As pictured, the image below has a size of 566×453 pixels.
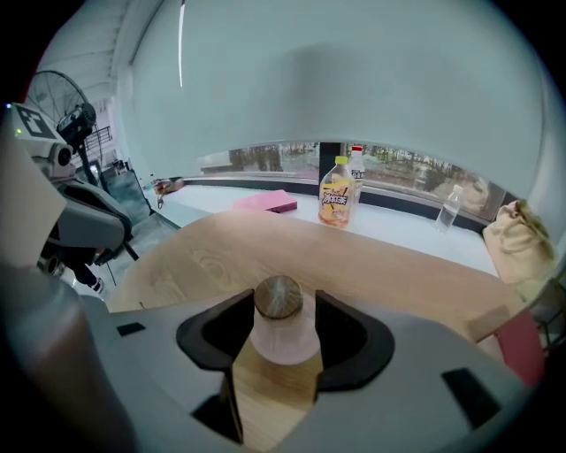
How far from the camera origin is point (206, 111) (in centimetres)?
50.5

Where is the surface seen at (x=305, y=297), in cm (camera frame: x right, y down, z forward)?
(3.1, 10.5, 17.5)

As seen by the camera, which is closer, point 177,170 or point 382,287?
point 382,287

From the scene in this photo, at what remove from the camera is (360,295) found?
163mm

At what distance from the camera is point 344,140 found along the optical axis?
14.22 inches

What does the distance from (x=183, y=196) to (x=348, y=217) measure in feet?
3.662

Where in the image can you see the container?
[283, 332]

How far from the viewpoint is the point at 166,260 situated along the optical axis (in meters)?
0.253

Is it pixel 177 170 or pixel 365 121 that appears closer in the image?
pixel 365 121

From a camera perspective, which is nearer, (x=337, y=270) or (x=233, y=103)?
(x=337, y=270)

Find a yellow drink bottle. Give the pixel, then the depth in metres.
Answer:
(336, 199), 0.351 metres

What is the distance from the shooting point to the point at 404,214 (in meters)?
0.423

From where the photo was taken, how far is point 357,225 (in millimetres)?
401

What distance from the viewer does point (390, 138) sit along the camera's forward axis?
29.0cm

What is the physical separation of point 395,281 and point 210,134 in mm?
913

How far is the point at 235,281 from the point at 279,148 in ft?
2.502

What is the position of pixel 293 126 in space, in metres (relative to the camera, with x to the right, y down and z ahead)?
(0.032, -0.344, 0.405)

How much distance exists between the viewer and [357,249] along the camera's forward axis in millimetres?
240

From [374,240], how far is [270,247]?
0.223 metres
